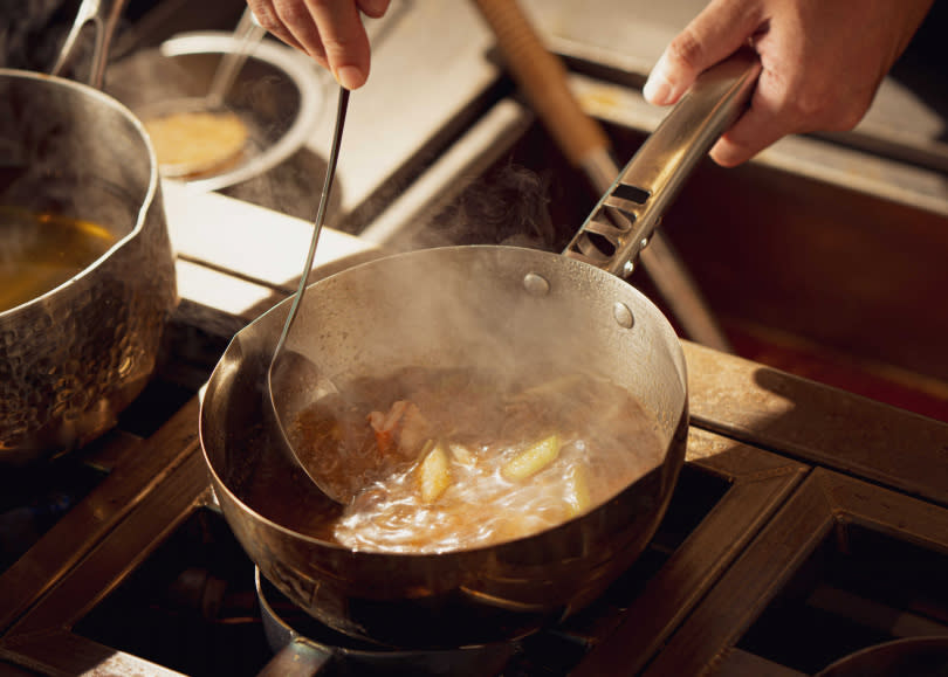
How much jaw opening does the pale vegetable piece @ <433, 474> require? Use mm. 14
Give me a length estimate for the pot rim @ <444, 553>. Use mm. 174
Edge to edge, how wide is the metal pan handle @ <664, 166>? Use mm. 24
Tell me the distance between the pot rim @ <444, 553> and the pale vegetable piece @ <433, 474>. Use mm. 119
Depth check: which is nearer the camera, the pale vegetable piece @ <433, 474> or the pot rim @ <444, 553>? pot rim
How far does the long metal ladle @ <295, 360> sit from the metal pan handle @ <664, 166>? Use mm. 183
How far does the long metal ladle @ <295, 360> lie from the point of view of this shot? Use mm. 606
